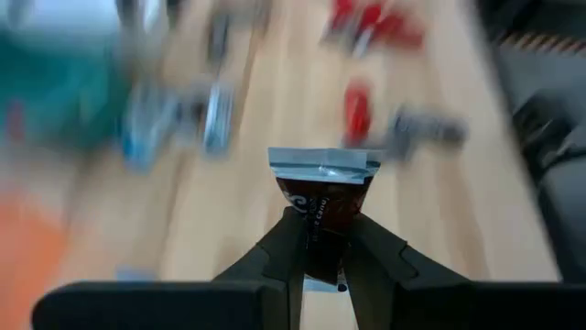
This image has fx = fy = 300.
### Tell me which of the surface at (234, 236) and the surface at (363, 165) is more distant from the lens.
Of the surface at (234, 236) and the surface at (363, 165), the more remote from the camera is the surface at (234, 236).

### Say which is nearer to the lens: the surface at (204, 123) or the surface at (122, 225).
Looking at the surface at (204, 123) and the surface at (122, 225), what sits nearer the lens is the surface at (122, 225).

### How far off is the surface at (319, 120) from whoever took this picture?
Along the camera's viewing axis, the surface at (319, 120) is 37.7 centimeters out.

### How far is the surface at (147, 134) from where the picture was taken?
The surface at (147, 134) has a depth from the camera of 36.0 centimeters.

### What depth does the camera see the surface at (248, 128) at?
Measured from the camera, the surface at (248, 128) is 37.3 centimeters away.

